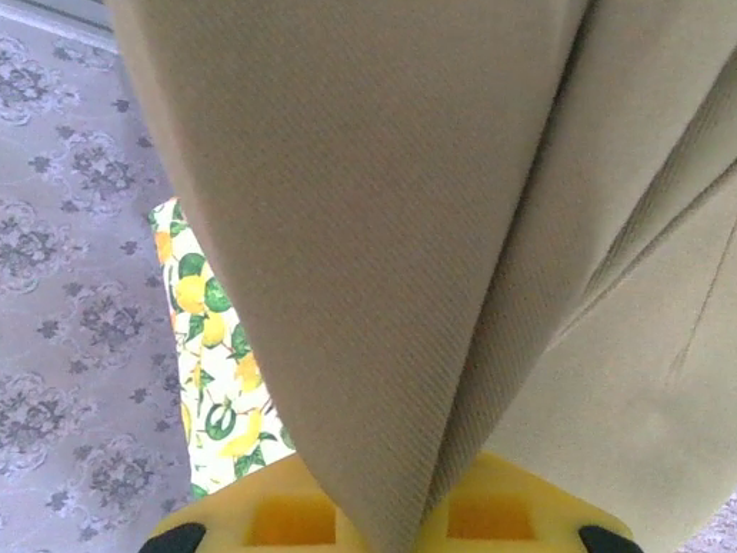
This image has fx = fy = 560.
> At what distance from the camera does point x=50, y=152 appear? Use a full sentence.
The photo places point x=50, y=152 at a depth of 40.1 centimetres.
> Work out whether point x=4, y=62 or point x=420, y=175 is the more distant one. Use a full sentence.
In this photo, of point x=4, y=62 and point x=420, y=175, the more distant one is point x=4, y=62.
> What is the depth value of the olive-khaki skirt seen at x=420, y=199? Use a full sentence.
Looking through the camera, the olive-khaki skirt seen at x=420, y=199 is about 6.3 centimetres away.
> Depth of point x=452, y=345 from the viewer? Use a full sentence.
The depth at point x=452, y=345 is 6.2 centimetres.
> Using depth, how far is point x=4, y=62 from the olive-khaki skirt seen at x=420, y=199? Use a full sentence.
The olive-khaki skirt seen at x=420, y=199 lies at a distance from point x=4, y=62 of about 42.9 centimetres.
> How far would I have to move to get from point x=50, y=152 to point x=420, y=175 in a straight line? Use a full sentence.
The Euclidean distance from point x=50, y=152 to point x=420, y=175 measures 41.8 centimetres.
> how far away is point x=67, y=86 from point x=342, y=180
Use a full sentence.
Measured point to point, point x=342, y=180 and point x=67, y=86 are 43.7 centimetres apart.
